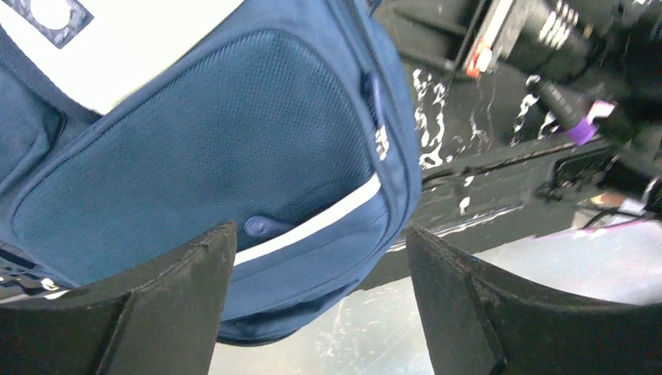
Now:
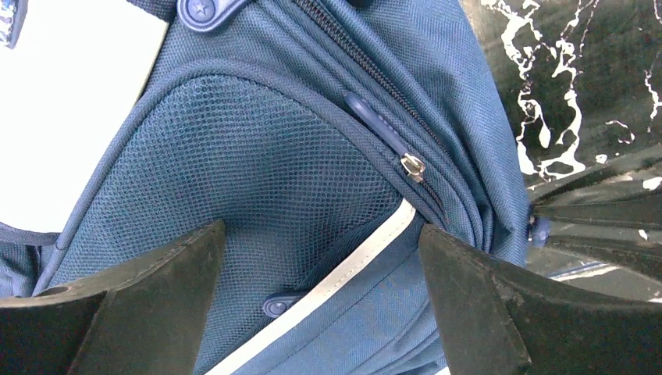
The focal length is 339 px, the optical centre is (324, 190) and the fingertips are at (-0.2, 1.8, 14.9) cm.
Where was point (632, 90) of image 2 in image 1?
[465, 121]
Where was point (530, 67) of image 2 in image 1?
[424, 94]
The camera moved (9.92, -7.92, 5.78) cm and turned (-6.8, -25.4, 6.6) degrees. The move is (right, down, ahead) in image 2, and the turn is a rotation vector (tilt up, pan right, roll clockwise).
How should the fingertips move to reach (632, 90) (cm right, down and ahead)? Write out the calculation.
In image 1: (465, 121)
Lens distortion: small
With the camera's turn undone = (465, 121) rotated by (6.8, 25.4, -6.6) degrees = (696, 8)
Shift in y = 8 - 90 = -82 px
Pixels from centre = 8 - 190 = -182 px
Depth = (focal length × move down - pixels from centre × move ahead) / shift = (339 × (-7.92) - (-182) × 5.78) / (-82) = (-2684.88 - (-1051.96)) / (-82) = -1632.92 / (-82) = 19.9 cm
Right of the camera ≈ 18.4 cm
Down from the camera ≈ -6.0 cm
Offset = (right, down, depth) - fingertips = (18.4, -6.0, 19.9) - (-0.2, 1.8, 14.9) = (18.6, -7.8, 5.0) cm
Would the fingertips close on that exact spot? no
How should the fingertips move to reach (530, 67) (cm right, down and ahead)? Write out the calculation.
In image 1: (424, 94)
Lens distortion: small
With the camera's turn undone = (424, 94) rotated by (6.8, 25.4, -6.6) degrees = (619, -12)
Shift in x = 619 - 530 = 89 px
Pixels from centre = 619 - 324 = 295 px
Depth = (focal length × move right - pixels from centre × move ahead) / shift = (339 × 9.92 - 295 × 5.78) / 89 = (3362.88 - 1705.1) / 89 = 1657.78 / 89 = 18.6 cm
Right of the camera ≈ 11.5 cm
Down from the camera ≈ -6.8 cm
Offset = (right, down, depth) - fingertips = (11.5, -6.8, 18.6) - (-0.2, 1.8, 14.9) = (11.7, -8.6, 3.7) cm
Would the fingertips close on that exact spot? no
